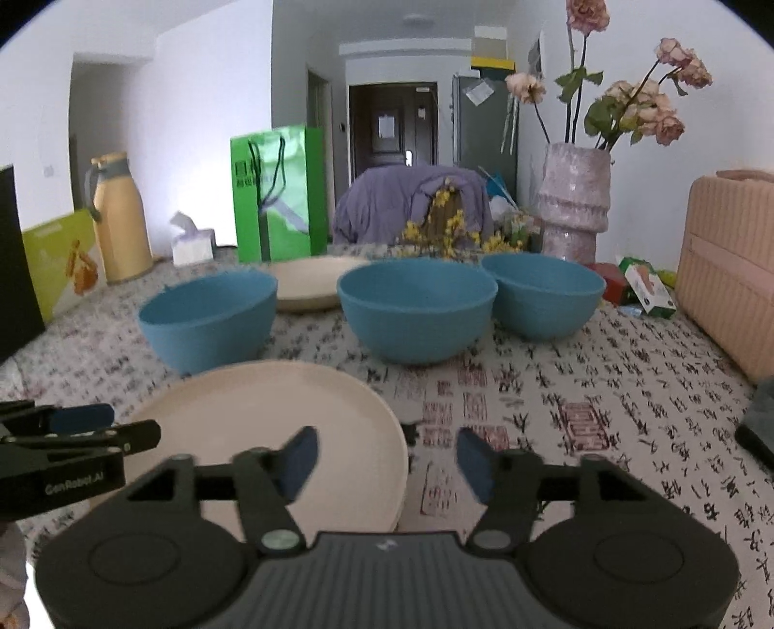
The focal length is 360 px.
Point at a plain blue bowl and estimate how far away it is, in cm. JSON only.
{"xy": [415, 311], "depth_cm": 27.2}
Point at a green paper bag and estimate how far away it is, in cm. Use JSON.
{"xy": [280, 215], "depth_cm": 66.6}
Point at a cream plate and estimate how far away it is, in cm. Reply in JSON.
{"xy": [218, 413], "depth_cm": 23.1}
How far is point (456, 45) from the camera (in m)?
3.291
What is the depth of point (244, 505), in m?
0.065
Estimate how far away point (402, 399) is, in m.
0.298
